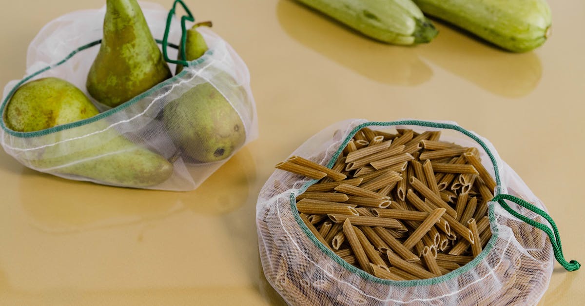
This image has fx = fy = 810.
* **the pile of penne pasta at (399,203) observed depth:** 52.9 cm
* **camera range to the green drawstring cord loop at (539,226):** 49.4 cm
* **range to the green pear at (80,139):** 53.3 cm
